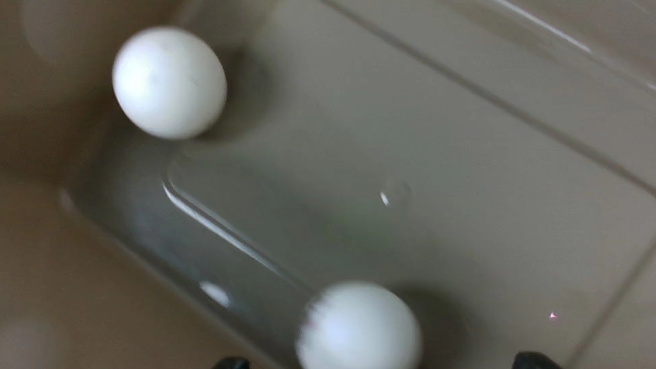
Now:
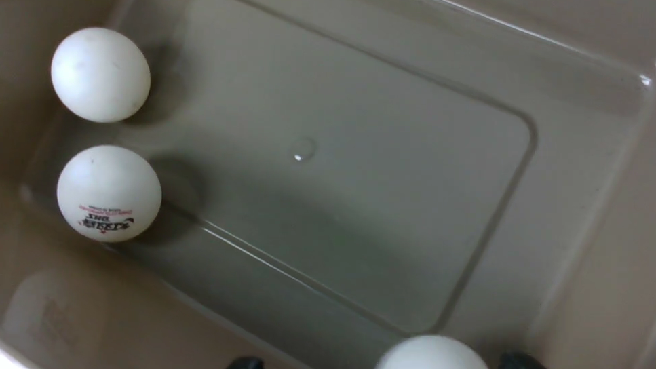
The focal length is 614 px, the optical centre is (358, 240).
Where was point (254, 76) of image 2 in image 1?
[343, 101]
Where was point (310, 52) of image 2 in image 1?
[412, 82]
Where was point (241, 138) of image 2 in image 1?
[323, 173]
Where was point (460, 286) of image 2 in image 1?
out of view
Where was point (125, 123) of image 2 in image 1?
[192, 139]
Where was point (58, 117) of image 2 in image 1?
[107, 117]
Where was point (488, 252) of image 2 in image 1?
[599, 346]
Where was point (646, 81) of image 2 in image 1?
out of view
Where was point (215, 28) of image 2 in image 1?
[302, 37]
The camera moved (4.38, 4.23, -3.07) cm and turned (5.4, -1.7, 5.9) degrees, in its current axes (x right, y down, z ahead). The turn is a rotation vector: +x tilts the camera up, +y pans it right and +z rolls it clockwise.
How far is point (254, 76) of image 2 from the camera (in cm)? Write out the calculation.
Same point in image 1: (343, 101)
Lens distortion: small
Corrected for the turn = (343, 101) rotated by (-5.4, 1.7, -5.9) degrees = (350, 162)
Parallax in x = 350 - 254 = 96 px
Pixels from centre = 350 - 358 = -8 px
Depth = (focal length · move right - pixels from centre · move ahead) / parallax = (614 · 4.38 - (-8) · (-3.07)) / 96 = (2689.32 - 24.56) / 96 = 2664.76 / 96 = 27.8 cm
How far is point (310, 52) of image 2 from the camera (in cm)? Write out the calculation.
Same point in image 1: (412, 82)
Lens distortion: small
Corrected for the turn = (412, 82) rotated by (-5.4, 1.7, -5.9) degrees = (416, 136)
Parallax in x = 416 - 310 = 106 px
Pixels from centre = 416 - 358 = 58 px
Depth = (focal length · move right - pixels from centre · move ahead) / parallax = (614 · 4.38 - 58 · (-3.07)) / 106 = (2689.32 - (-178.06)) / 106 = 2867.38 / 106 = 27.1 cm
